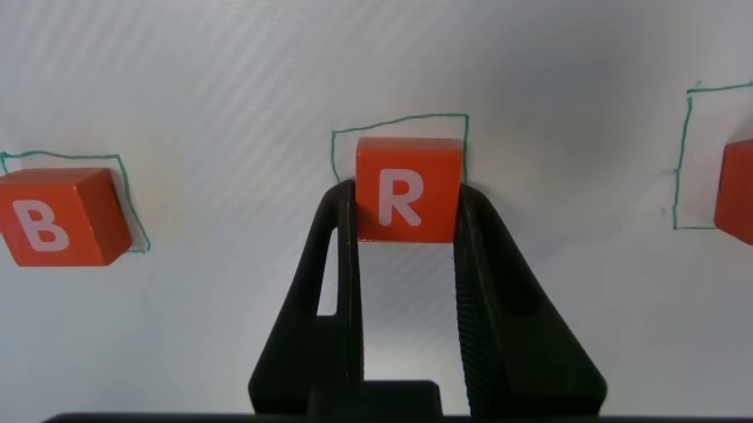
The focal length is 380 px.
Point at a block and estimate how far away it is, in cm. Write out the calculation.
Position in the image: (64, 228)
Edge pixels: (65, 169), (65, 266)
Size in the image = 266 - 169 = 97 px
True size: about 3.1 cm
Distance from the camera = focal length * true size / size in the image = 380 * 3.1 / 97 = 12.1 cm
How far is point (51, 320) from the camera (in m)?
0.150
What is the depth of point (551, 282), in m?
0.138
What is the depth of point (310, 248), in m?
0.098
